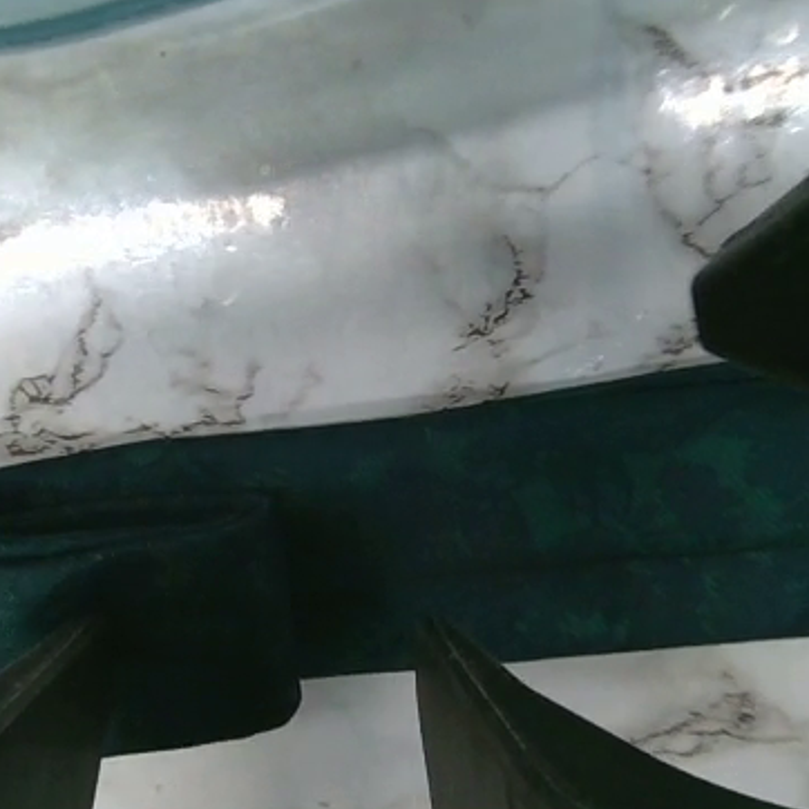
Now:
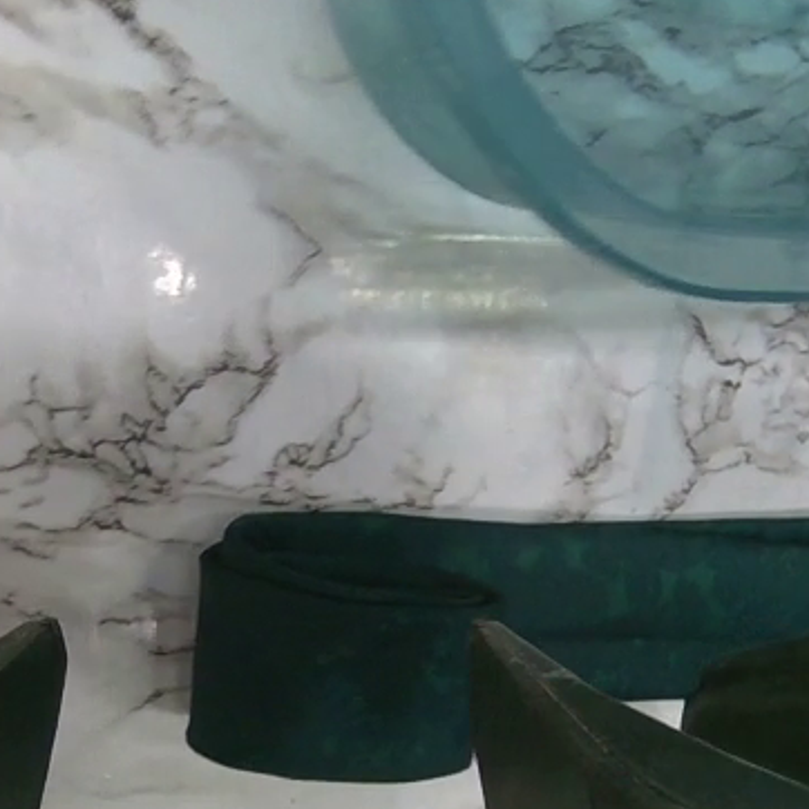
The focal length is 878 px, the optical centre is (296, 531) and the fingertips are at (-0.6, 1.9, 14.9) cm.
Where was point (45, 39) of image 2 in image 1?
out of view
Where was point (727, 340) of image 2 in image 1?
[735, 46]
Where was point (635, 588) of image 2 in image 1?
[577, 490]
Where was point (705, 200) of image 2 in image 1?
out of view
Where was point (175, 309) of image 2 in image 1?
out of view
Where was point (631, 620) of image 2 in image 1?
[585, 537]
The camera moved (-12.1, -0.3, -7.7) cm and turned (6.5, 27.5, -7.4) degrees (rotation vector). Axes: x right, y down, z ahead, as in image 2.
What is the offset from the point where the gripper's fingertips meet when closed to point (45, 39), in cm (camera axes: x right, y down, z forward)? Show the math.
Match in image 1: out of view, so can't triangulate
Estimated depth ≈ 17.0 cm
Right of the camera = (x - centre x) · depth / focal length = (45 - 296) · 17.0 / 878 = -4.9 cm
Down from the camera = (y - centre y) · depth / focal length = (39 - 531) · 17.0 / 878 = -9.5 cm
From the fingertips = (right, down, depth) - fingertips = (-4.9, -9.5, 17.0) - (-0.6, 1.9, 14.9) = (-4.3, -11.4, 2.1) cm
Is that point where the fingertips would close? no
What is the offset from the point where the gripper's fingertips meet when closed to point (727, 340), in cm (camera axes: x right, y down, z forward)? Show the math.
Match in image 1: (735, 46)
Lens distortion: small
Corrected for the turn = (735, 46) rotated by (-6.5, -27.5, 7.4) degrees = (316, 241)
Parallax in x = 316 - 727 = -411 px
Pixels from centre = 316 - 296 = 20 px
Depth = (focal length · move right - pixels from centre · move ahead) / parallax = (878 · (-12.1) - 20 · (-7.7)) / (-411) = (-10623.8 - (-154)) / (-411) = -10469.8 / (-411) = 25.5 cm
Right of the camera = (x - centre x) · depth / focal length = (727 - 296) · 25.5 / 878 = 12.5 cm
Down from the camera = (y - centre y) · depth / focal length = (340 - 531) · 25.5 / 878 = -5.5 cm
From the fingertips = (right, down, depth) - fingertips = (12.5, -5.5, 25.5) - (-0.6, 1.9, 14.9) = (13.1, -7.4, 10.6) cm
Is that point where the fingertips would close? no
